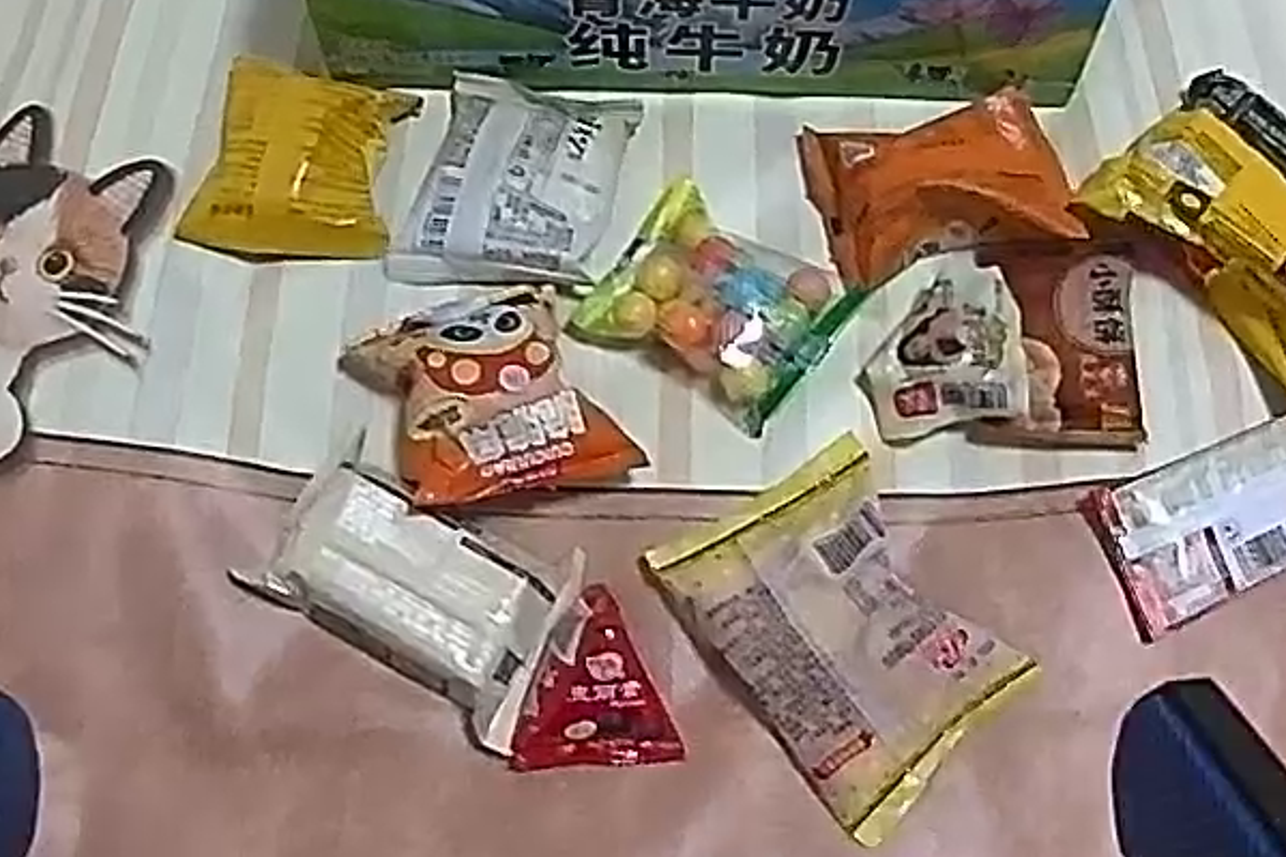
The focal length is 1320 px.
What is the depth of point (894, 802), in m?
0.427
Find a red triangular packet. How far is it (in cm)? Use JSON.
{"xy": [600, 692], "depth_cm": 43.6}
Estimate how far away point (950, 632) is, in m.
0.424
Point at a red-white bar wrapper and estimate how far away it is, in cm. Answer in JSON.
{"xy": [1244, 525], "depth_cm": 45.2}
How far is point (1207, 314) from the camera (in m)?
0.494
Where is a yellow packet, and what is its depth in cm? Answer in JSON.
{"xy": [293, 187], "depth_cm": 51.2}
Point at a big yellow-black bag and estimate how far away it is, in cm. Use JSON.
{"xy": [1276, 230], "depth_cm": 47.2}
